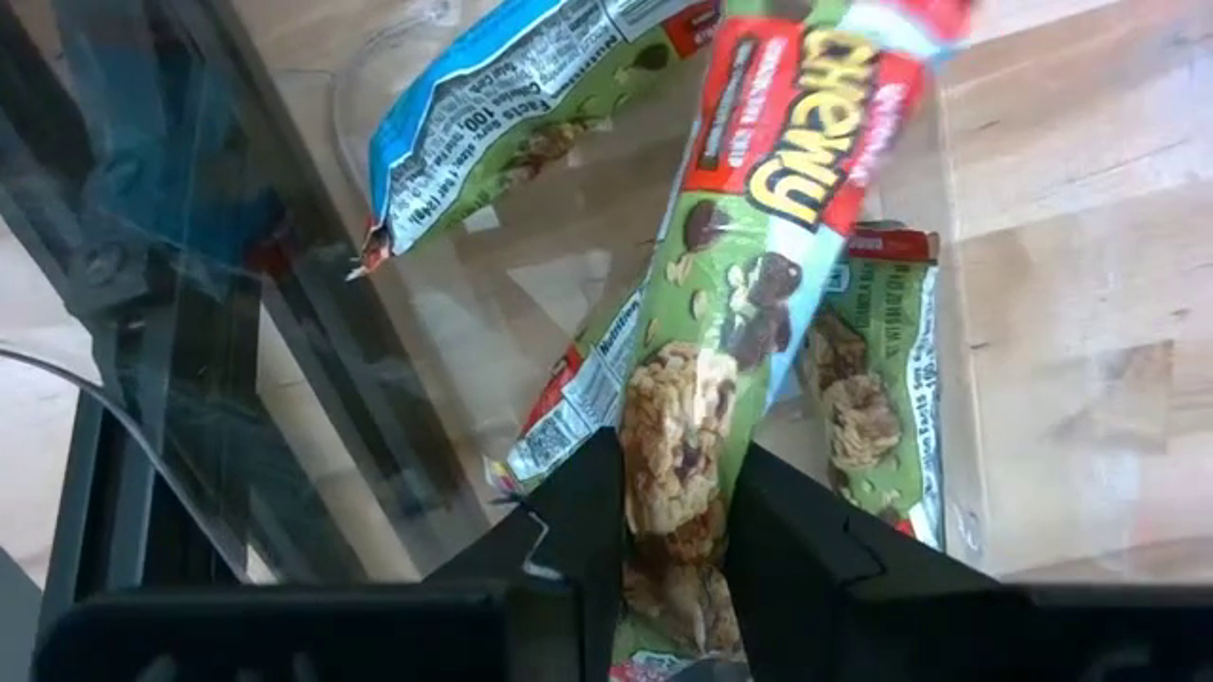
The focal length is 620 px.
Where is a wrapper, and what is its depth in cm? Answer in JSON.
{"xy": [550, 65], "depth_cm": 12.2}
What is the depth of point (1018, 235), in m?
0.157
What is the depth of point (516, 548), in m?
0.064
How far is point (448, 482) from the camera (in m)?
0.206
